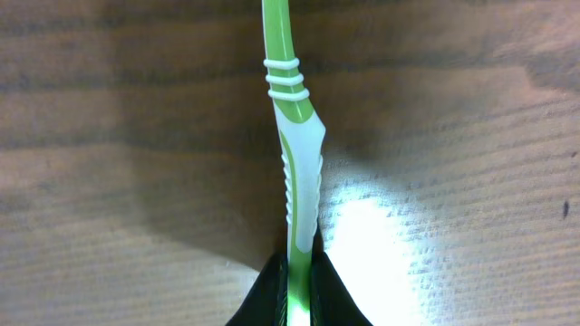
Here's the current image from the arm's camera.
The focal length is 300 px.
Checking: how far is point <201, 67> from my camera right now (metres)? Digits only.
0.073
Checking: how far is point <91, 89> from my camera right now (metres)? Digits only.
0.075
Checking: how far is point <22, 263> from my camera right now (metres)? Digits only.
0.094
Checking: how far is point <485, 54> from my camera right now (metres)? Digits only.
0.073
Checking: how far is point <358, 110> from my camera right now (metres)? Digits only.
0.078
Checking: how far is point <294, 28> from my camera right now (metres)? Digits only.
0.070
